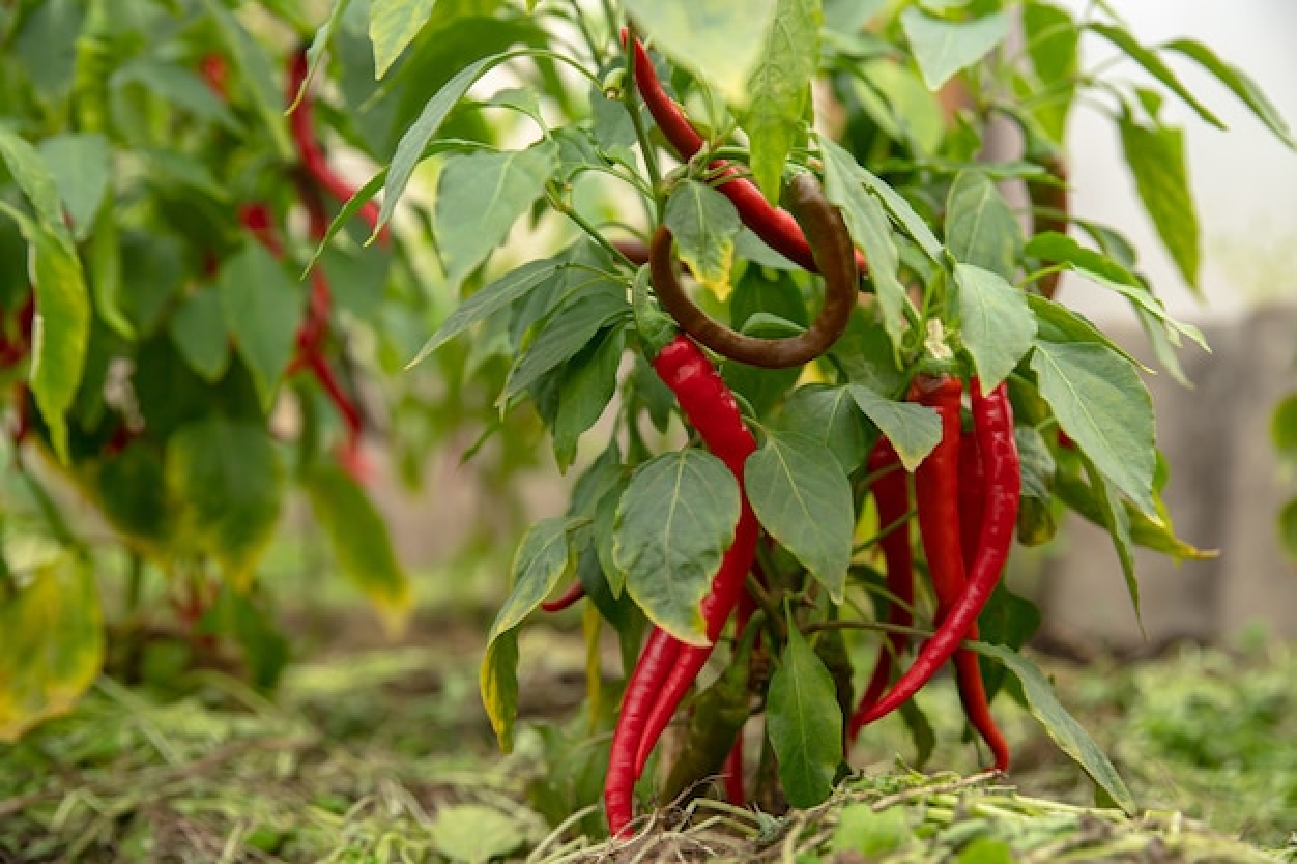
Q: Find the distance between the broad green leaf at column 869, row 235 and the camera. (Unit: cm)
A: roughly 67.8 cm
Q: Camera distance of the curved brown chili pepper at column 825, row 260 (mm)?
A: roughly 723 mm
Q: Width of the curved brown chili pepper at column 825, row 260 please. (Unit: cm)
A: roughly 6.5 cm
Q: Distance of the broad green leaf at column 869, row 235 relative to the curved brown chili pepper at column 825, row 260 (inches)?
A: roughly 1.8 in
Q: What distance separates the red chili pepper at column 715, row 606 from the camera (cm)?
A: roughly 76.8 cm
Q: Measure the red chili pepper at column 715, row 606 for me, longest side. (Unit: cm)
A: roughly 17.4 cm
